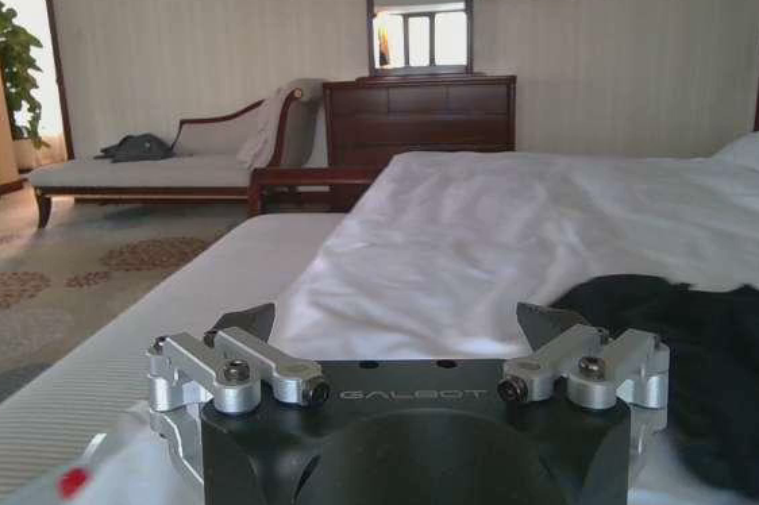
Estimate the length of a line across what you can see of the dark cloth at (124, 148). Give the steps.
Real size ≈ 49.9 cm
Edge pixels: (100, 150), (168, 145)
Size in pixels = √((168 - 100)² + (150 - 145)²) = 68 px
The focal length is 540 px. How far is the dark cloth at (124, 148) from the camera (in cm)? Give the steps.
Distance = focal length · real size / size in pixels = 540 · 49.9 / 68 = 396.3 cm
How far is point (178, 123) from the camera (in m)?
3.815
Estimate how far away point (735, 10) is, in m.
3.209
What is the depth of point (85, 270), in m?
2.575
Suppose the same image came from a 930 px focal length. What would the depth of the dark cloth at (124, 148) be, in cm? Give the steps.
Distance = focal length · real size / size in pixels = 930 · 49.9 / 68 = 682.5 cm
